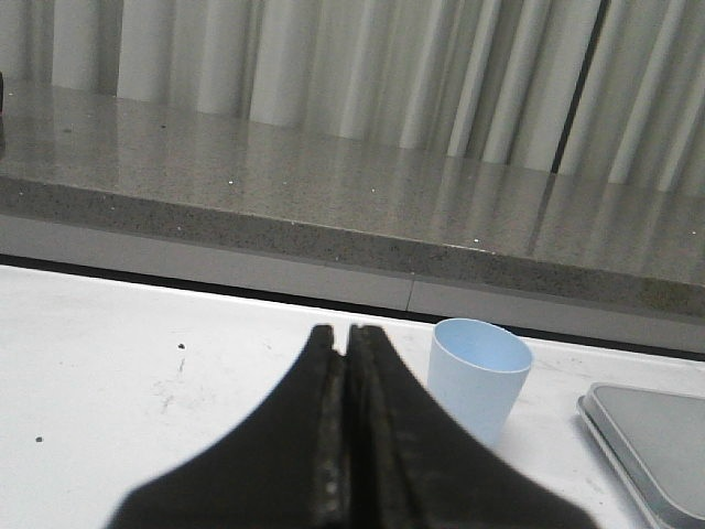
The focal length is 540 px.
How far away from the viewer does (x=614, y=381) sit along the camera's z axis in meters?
0.56

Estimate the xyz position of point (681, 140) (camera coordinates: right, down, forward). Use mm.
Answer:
(721, -219, 1198)

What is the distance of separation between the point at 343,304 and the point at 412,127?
65.8 cm

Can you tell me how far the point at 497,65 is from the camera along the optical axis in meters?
1.17

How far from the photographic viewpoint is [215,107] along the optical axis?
1.16 metres

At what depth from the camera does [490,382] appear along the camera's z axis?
14.93 inches

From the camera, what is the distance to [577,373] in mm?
565

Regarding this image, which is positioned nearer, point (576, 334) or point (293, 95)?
point (576, 334)

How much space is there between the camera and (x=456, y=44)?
1154 millimetres

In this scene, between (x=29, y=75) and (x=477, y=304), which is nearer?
(x=477, y=304)

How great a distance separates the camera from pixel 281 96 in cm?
114.0

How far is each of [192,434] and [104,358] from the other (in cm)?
11.9

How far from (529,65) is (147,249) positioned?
36.01 inches

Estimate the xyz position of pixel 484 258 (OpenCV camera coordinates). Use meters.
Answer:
(0.142, 0.020, 0.588)

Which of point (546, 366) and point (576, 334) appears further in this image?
point (576, 334)

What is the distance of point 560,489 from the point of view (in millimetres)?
395

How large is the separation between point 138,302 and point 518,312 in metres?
0.41

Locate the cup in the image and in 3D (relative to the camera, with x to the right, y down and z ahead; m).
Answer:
(477, 375), at (0.087, 0.094, 0.379)
